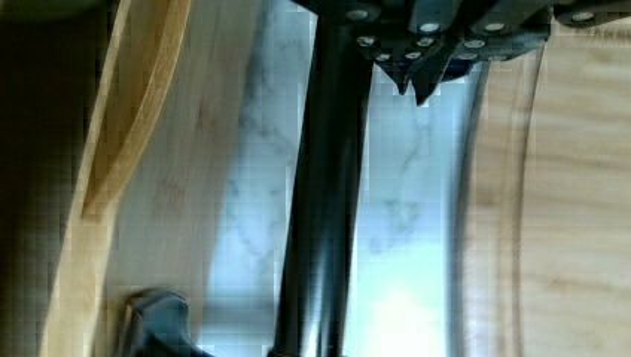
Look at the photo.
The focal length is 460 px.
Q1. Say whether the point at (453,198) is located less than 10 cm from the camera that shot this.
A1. no

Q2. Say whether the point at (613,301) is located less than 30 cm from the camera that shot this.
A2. yes

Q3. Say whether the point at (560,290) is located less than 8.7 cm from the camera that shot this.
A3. no

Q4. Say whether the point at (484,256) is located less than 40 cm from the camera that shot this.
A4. yes

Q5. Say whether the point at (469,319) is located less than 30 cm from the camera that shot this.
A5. yes

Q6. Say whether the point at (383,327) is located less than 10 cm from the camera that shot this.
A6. no

